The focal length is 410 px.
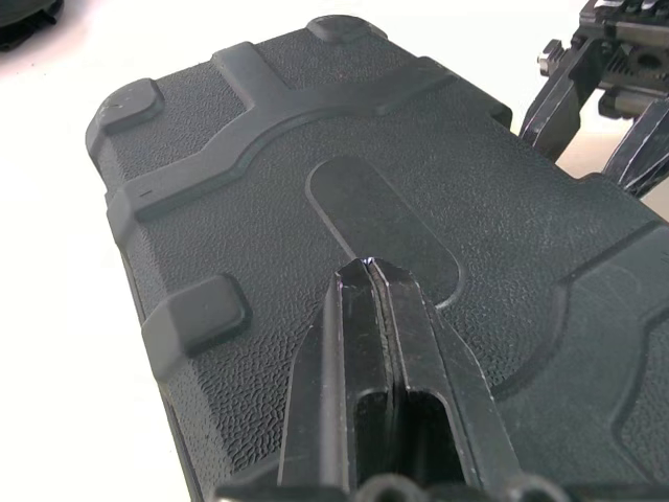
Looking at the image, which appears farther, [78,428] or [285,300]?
[78,428]

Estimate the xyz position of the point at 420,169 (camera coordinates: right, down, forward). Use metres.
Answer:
(0.027, -0.027, 0.131)

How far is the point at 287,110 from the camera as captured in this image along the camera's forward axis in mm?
151

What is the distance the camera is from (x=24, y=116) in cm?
25.1

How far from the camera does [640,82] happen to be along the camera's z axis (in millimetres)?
159

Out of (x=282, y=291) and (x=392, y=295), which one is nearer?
(x=392, y=295)

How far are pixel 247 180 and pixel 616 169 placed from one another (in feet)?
0.415

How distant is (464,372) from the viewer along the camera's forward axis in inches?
2.46

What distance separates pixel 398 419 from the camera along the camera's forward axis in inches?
2.39

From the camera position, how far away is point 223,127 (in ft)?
0.493

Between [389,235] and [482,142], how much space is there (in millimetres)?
51

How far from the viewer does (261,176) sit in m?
0.133

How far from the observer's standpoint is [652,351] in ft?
0.308

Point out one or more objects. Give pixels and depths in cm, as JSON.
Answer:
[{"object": "lid", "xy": [314, 157], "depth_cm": 13.6}]

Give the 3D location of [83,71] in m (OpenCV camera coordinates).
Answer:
(-0.171, -0.125, 0.279)

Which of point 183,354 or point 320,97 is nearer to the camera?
point 183,354

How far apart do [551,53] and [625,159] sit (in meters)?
0.062

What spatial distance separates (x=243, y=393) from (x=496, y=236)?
0.255 ft
